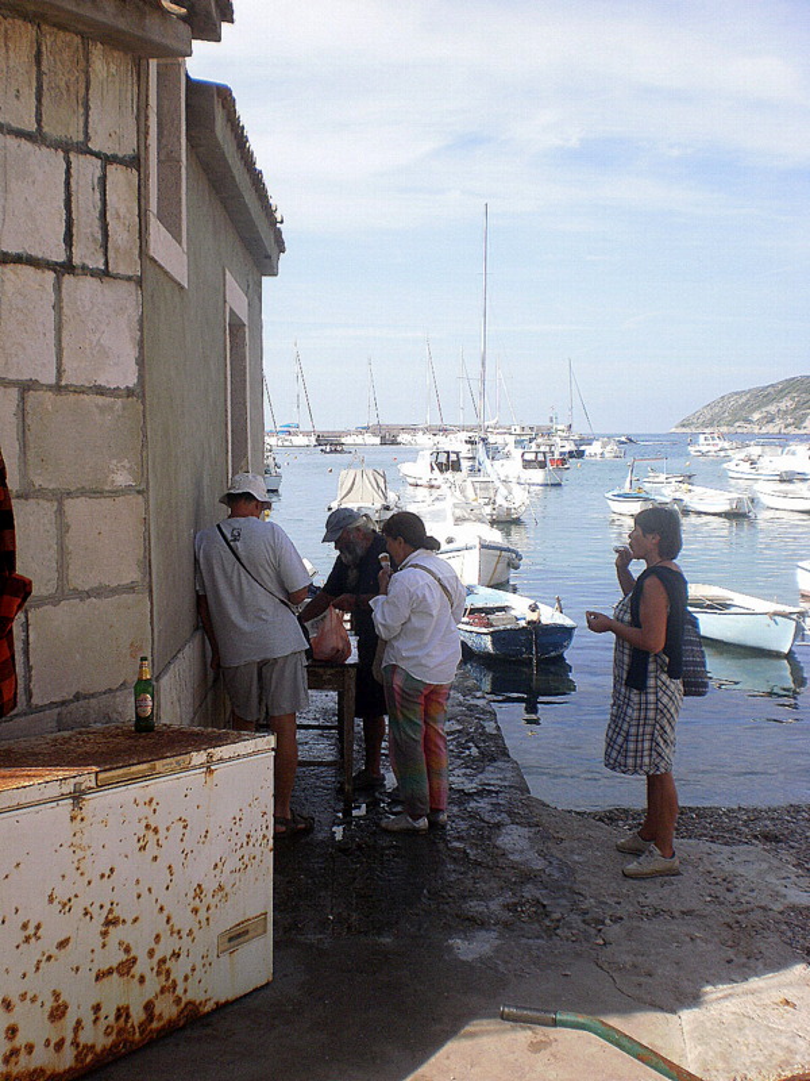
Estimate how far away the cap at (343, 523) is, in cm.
651.8
